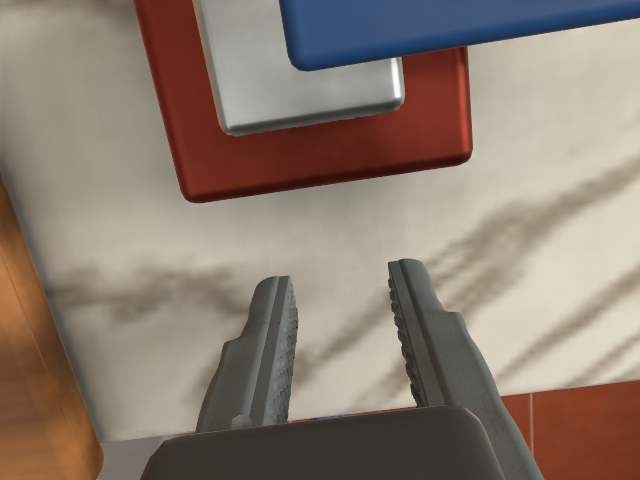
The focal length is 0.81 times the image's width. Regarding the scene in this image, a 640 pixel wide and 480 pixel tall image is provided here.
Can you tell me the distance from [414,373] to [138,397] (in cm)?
14.0

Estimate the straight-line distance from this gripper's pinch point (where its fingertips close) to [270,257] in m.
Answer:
0.036

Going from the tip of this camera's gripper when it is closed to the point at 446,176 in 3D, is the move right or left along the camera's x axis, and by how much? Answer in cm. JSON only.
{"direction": "right", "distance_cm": 3.6}

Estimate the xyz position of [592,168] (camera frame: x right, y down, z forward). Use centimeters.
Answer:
(9.3, -2.4, 17.8)

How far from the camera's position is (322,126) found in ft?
0.382

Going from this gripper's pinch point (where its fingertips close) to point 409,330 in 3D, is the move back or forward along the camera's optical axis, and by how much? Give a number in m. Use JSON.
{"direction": "back", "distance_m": 0.045}

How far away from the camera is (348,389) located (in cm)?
21.0

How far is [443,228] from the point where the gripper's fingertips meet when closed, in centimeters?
4.6

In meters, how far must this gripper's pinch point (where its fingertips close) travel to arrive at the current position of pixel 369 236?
0.029

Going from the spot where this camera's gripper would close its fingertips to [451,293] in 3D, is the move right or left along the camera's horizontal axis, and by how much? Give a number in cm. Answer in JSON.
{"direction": "right", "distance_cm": 4.2}

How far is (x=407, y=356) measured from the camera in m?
0.121

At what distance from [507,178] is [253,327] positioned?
0.103 meters

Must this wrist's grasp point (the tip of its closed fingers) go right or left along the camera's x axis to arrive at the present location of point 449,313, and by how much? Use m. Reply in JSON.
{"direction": "right", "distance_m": 0.024}

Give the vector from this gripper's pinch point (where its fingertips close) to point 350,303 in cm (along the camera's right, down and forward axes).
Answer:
(0.4, 0.7, 2.9)

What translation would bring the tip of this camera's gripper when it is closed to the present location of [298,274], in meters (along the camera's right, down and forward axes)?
(-0.015, -0.004, 0.025)

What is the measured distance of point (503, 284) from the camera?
19.3cm

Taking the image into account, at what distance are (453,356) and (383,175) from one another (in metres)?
0.043

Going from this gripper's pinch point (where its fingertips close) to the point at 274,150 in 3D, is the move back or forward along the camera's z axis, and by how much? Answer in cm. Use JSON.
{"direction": "back", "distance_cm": 4.9}

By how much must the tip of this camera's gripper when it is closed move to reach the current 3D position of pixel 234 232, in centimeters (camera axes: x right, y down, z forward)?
(-3.8, -1.9, 2.0)

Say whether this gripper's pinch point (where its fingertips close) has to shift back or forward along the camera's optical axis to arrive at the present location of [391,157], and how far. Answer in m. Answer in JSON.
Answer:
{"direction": "back", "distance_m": 0.049}
